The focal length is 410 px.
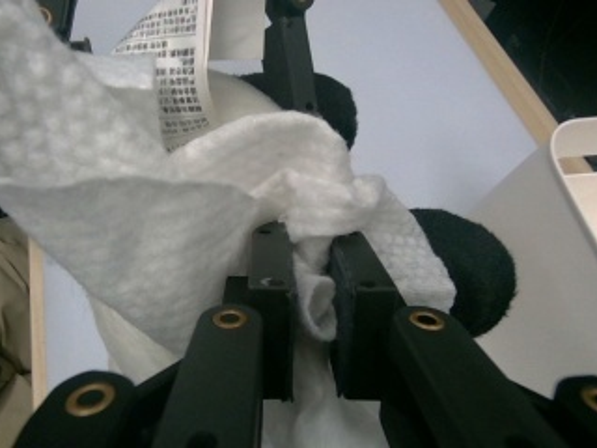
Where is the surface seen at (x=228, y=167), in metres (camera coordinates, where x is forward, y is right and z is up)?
(0.087, -0.015, 0.012)

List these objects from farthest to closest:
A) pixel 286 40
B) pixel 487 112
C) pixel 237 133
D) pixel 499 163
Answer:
1. pixel 487 112
2. pixel 499 163
3. pixel 286 40
4. pixel 237 133

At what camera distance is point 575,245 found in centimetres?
23.3

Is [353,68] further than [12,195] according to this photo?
Yes

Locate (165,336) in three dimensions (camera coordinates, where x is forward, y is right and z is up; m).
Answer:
(0.090, -0.030, -0.026)

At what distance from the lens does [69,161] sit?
2.55 inches

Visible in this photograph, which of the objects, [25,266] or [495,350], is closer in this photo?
[495,350]

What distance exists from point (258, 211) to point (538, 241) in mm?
226

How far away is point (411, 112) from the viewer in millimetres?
455

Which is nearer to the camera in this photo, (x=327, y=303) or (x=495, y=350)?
(x=327, y=303)

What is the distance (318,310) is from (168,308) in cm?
3.2

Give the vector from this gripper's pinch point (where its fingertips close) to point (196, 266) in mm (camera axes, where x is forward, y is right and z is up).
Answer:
(-29, -20, -2)

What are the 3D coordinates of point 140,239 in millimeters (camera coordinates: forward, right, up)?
(75, -30, -3)

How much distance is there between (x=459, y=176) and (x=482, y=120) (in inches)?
3.73

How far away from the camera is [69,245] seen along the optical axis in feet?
0.229

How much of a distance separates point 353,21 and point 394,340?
524 mm

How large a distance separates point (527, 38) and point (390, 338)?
1.818 meters

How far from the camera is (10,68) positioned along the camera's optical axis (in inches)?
2.24

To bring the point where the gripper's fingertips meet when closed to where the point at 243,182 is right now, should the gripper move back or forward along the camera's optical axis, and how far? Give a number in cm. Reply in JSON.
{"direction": "back", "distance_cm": 2.2}

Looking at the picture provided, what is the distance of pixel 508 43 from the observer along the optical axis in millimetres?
1602

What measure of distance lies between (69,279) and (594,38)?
1680 millimetres

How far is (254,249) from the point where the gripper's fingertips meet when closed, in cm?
2.7

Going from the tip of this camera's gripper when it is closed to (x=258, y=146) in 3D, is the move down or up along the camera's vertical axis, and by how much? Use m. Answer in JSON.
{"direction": "up", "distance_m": 0.023}

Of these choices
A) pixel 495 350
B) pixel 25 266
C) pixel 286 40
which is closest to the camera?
pixel 286 40

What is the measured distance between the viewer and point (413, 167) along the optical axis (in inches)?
16.44

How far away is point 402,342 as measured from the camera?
66 mm

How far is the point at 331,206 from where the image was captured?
3.63 inches
